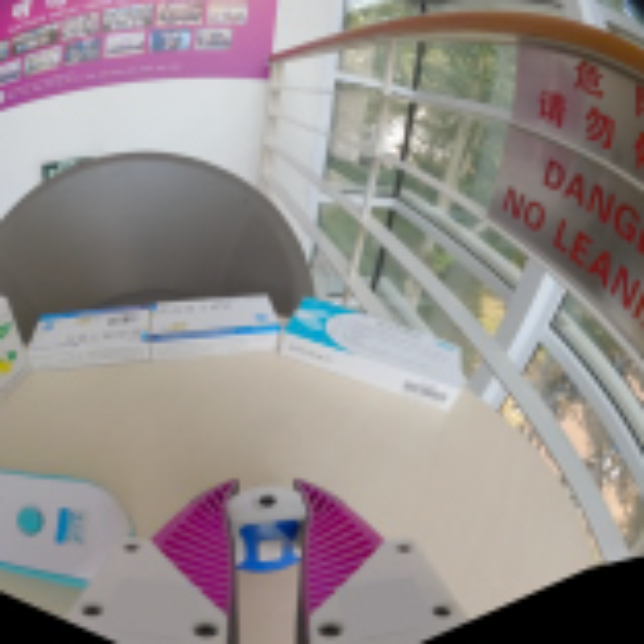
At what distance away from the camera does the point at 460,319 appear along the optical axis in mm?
580

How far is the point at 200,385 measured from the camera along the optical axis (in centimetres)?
26.0

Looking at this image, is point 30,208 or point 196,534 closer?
point 196,534

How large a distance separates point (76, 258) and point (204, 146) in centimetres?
134.0

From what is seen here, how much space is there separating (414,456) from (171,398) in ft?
0.60

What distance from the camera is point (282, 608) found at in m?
0.14

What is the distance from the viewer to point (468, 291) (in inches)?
76.43

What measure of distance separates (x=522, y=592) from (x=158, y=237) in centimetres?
94.2

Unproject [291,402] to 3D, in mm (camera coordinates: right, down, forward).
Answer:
(-22, 60, 265)

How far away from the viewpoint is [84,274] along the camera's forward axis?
74.4cm

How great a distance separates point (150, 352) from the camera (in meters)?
0.27

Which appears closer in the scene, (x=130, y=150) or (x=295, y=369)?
(x=295, y=369)

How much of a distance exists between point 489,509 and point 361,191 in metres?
2.49

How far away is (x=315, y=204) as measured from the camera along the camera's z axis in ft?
7.36

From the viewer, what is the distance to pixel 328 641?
0.183 feet

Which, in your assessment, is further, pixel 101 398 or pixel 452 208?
pixel 452 208

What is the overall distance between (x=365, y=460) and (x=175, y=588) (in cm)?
18.1

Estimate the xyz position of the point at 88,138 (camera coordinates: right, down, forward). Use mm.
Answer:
(-1228, -1056, 1489)

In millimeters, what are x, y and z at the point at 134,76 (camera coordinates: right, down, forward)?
(-918, -1338, 1378)

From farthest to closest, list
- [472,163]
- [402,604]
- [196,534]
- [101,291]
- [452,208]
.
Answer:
[452,208] → [472,163] → [101,291] → [196,534] → [402,604]

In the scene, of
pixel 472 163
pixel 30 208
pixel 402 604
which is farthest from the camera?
pixel 472 163

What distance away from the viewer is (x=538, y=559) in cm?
17.8

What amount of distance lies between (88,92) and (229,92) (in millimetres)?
786
